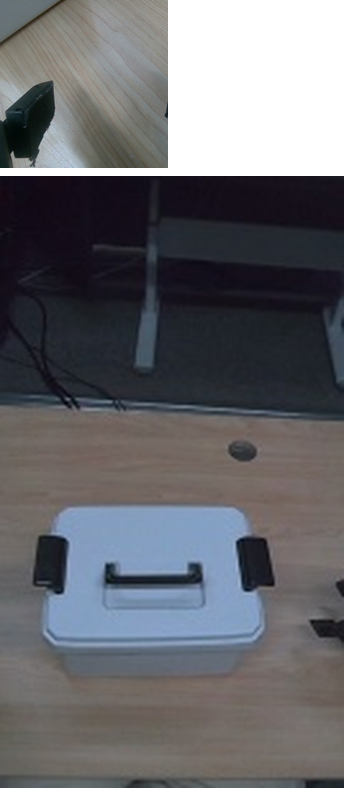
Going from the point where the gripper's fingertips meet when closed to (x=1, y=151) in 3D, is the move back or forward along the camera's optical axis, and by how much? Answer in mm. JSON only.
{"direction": "back", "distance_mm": 59}

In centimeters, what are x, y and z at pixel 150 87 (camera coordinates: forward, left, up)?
(13.1, -5.9, -0.3)

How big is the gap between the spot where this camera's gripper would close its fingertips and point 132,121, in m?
0.037

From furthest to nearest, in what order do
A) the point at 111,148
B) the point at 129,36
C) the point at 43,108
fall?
the point at 129,36
the point at 111,148
the point at 43,108

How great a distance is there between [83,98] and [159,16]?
11.7cm

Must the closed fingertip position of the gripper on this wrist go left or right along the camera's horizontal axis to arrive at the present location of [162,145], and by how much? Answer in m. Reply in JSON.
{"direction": "right", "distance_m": 0.045}

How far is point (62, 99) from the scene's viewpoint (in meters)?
0.141

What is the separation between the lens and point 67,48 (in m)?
0.158

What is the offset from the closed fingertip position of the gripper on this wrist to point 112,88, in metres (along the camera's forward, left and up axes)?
(0.026, -0.008, 0.002)

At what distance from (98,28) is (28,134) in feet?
0.425

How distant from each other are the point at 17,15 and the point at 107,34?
92 mm

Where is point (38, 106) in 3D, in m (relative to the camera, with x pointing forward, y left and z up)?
(0.078, 0.022, -0.011)

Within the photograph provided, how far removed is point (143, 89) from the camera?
5.19 inches

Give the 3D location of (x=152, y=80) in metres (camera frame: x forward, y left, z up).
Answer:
(0.133, -0.062, 0.003)

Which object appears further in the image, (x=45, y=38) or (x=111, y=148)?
(x=45, y=38)

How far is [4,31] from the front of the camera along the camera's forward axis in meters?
0.161

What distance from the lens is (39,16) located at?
179 mm

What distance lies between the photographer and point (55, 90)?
0.476 feet

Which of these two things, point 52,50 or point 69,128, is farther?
point 52,50

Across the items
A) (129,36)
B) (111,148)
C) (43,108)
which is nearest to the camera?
(43,108)

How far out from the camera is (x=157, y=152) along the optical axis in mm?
114

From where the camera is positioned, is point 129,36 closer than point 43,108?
No

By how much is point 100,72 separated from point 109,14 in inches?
2.74

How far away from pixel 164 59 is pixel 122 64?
0.130 ft

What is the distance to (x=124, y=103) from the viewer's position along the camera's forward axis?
0.131 m

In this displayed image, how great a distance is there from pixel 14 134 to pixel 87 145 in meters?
0.071

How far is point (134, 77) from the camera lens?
5.39 inches
